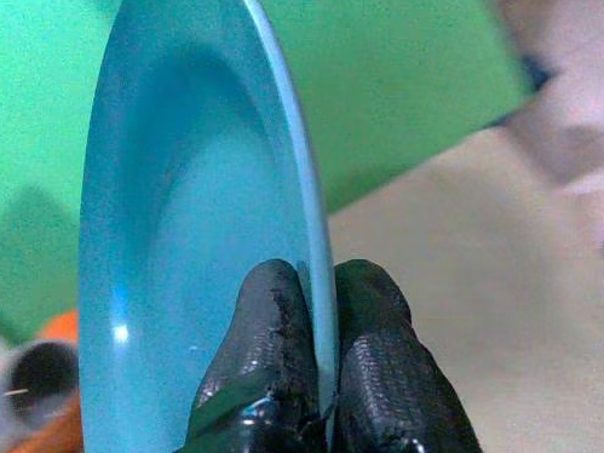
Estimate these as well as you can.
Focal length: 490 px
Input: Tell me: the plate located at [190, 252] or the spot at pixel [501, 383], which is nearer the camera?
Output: plate located at [190, 252]
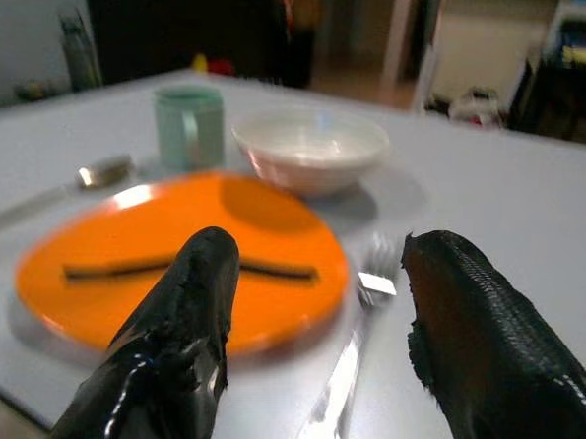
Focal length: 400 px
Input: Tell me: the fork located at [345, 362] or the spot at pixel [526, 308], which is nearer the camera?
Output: spot at pixel [526, 308]
